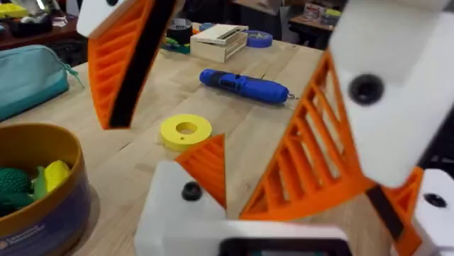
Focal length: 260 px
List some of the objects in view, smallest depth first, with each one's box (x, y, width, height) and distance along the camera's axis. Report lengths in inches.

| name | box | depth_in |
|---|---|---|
| brown round container | [0, 124, 90, 132] | 9.3 |
| yellow toy | [44, 160, 26, 33] | 11.1 |
| yellow ring | [160, 114, 52, 37] | 17.2 |
| teal zipper pouch | [0, 46, 77, 75] | 18.9 |
| blue electric screwdriver | [200, 69, 91, 35] | 21.5 |
| small wooden crate | [191, 24, 57, 39] | 28.3 |
| black tape roll | [167, 18, 25, 27] | 30.7 |
| blue tape roll | [244, 31, 29, 17] | 33.9 |

